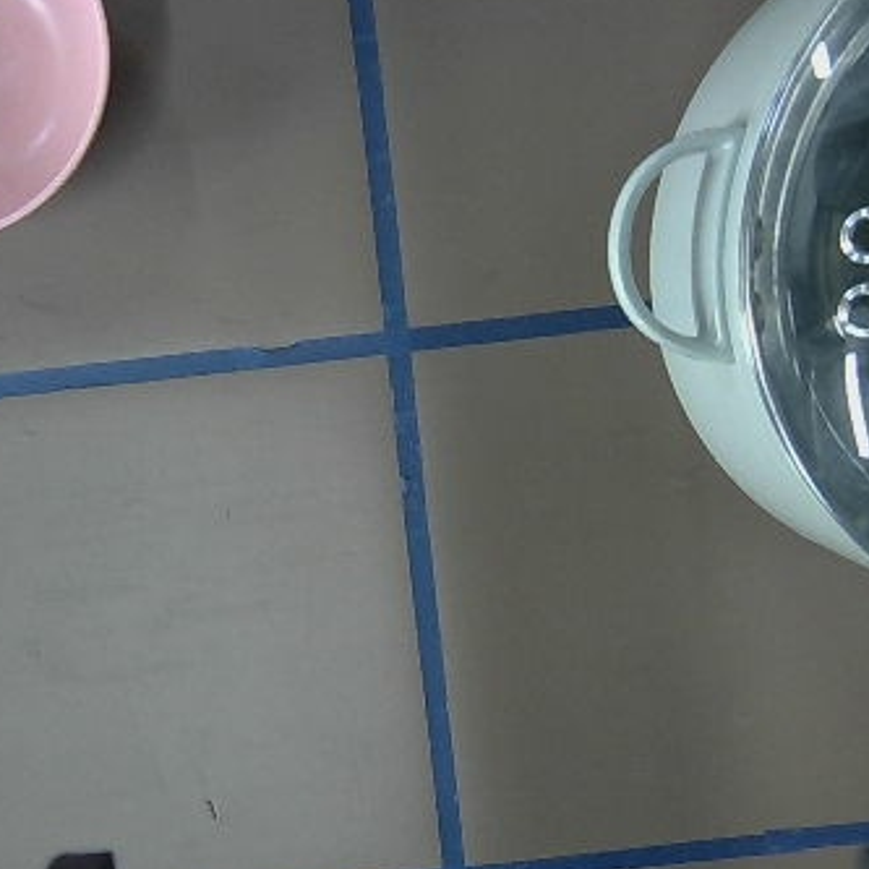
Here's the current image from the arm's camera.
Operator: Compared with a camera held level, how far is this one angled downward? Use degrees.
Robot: 82°
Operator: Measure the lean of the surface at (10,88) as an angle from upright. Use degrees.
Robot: 88°
